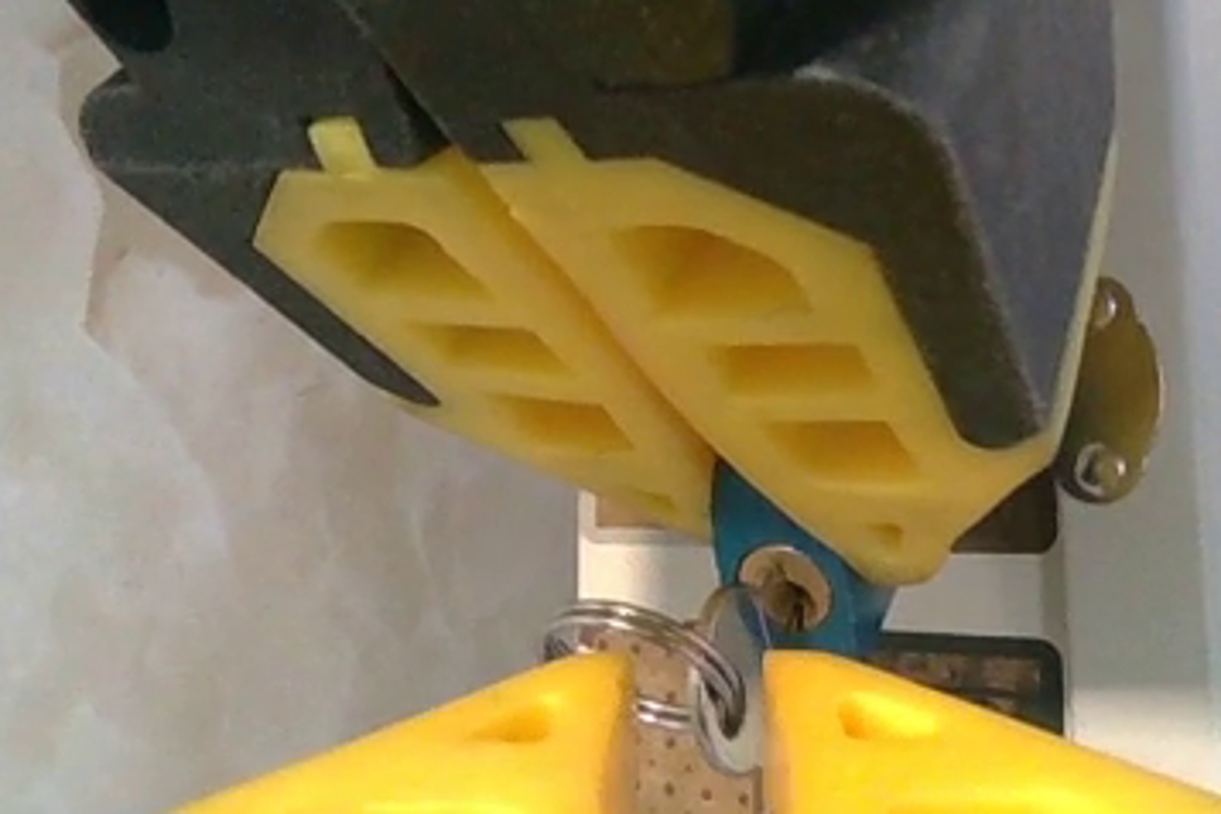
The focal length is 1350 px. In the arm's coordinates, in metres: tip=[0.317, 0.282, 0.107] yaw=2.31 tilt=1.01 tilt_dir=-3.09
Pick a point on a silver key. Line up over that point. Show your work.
Silver key: at (730, 682)
Where the gripper would land: (127, 662)
Error right in the picture ≈ 0.012 m
Error up in the picture ≈ 0.001 m
Picture right, in the arm's axes = (cos(yaw), sin(yaw)) = (cos(2.31), sin(2.31)) = (-0.674, 0.739)
Picture up, in the arm's axes = (-sin(yaw), cos(yaw)) = (-0.739, -0.674)
Move = error right · picture right + error up · picture up = 0.012 · (-0.674, 0.739) + 0.001 · (-0.739, -0.674) = (-0.009, 0.008) m
Goal = tip + move = (0.317, 0.282) + (-0.009, 0.008) = (0.308, 0.290) m
Length of the move = √((-0.009)² + 0.008²) = 0.012 m
Lined up before moving (within 0.02 m)? 0.012 < 0.02, so yes
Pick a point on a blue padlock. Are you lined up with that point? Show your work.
Blue padlock: at (860, 613)
Where the gripper would land: (127, 662)
Error right in the picture ≈ 0.022 m
Error up in the picture ≈ 0.007 m
Picture right, in the arm's axes = (cos(yaw), sin(yaw)) = (cos(2.31), sin(2.31)) = (-0.674, 0.739)
Picture up, in the arm's axes = (-sin(yaw), cos(yaw)) = (-0.739, -0.674)
Move = error right · picture right + error up · picture up = 0.022 · (-0.674, 0.739) + 0.007 · (-0.739, -0.674) = (-0.020, 0.012) m
Goal = tip + move = (0.317, 0.282) + (-0.020, 0.012) = (0.297, 0.294) m
Length of the move = √((-0.020)² + 0.012²) = 0.023 m
Lined up (within 0.02 m)? 0.023 ≥ 0.02, so no
